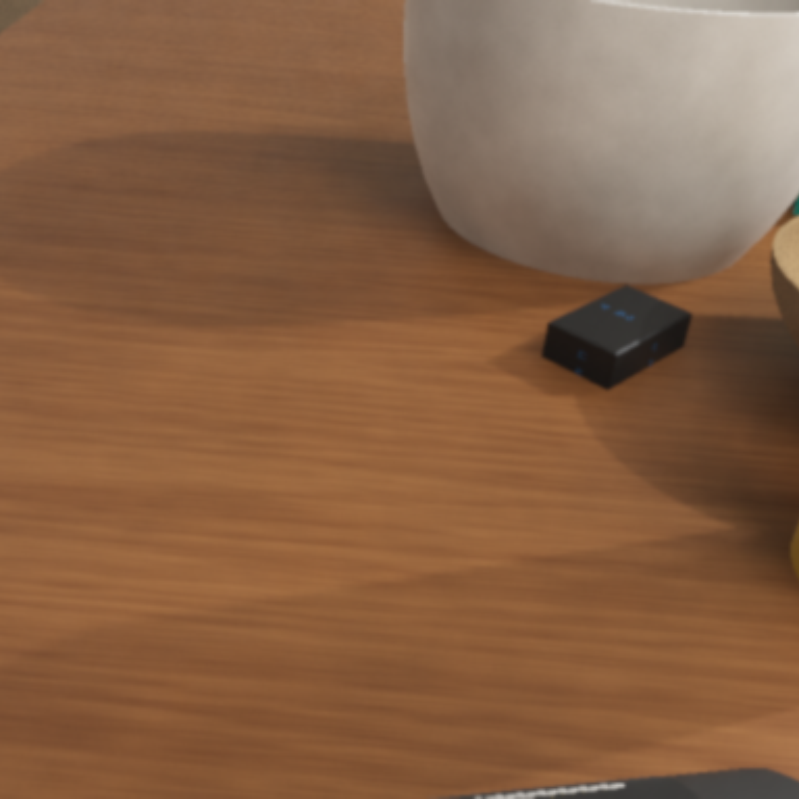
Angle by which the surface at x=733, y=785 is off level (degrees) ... 33
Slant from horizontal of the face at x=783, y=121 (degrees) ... 84
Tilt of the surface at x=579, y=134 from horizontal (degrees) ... 83
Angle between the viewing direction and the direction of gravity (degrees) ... 58
